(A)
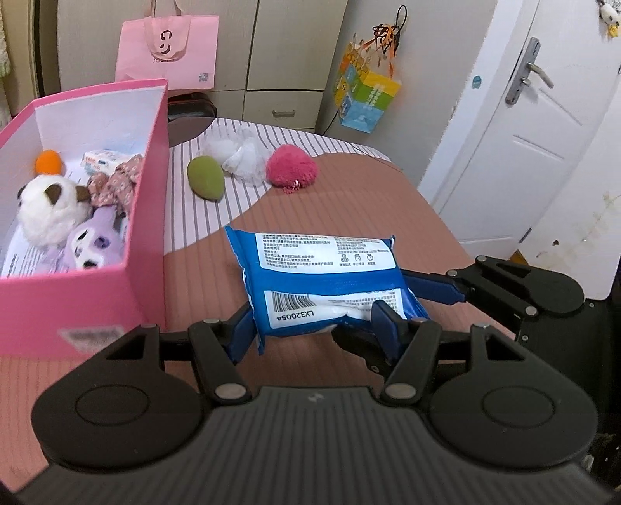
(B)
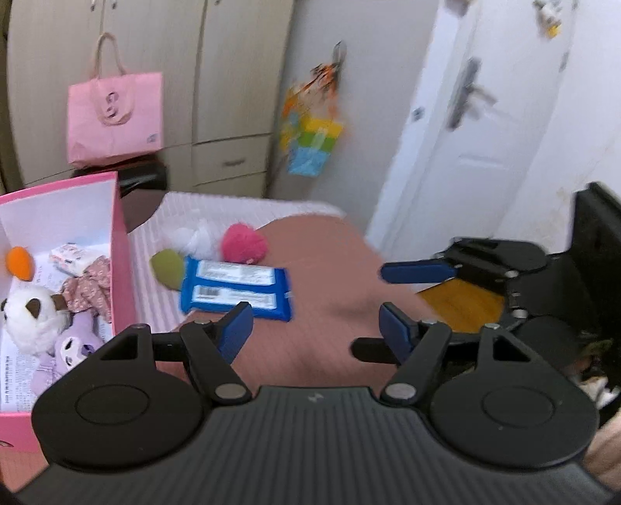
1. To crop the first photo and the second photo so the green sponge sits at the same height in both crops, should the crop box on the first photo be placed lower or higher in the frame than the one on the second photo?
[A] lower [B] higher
[B]
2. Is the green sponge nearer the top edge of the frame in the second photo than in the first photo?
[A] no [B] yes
[A]
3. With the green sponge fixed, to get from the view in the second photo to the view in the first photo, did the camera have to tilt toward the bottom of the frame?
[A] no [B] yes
[B]
